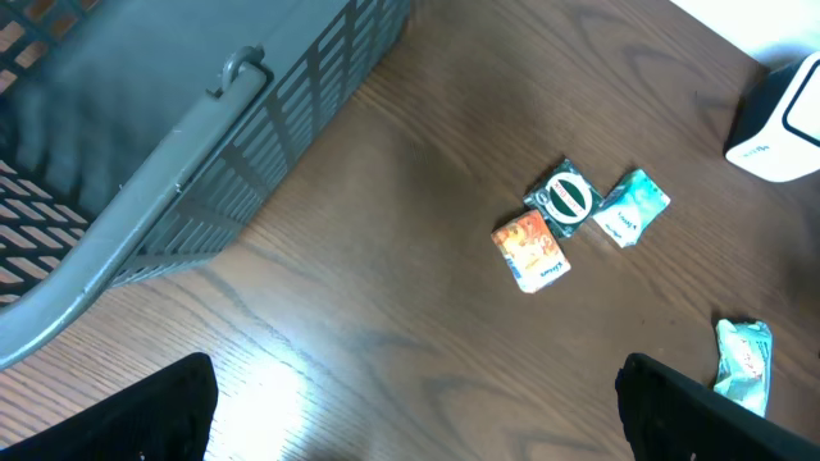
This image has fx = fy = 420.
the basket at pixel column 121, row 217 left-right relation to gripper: left
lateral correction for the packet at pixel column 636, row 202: right
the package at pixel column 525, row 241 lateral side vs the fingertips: right
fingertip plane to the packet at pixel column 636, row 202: 34.9 cm
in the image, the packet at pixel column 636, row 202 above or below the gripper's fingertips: above
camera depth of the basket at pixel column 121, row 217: 16.8 cm
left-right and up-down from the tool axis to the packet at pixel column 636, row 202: right by 24.3 cm and down by 9.9 cm
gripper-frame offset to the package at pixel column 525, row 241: right by 11.6 cm, down by 12.6 cm and forward by 31.0 cm
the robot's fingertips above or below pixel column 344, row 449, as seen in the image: above
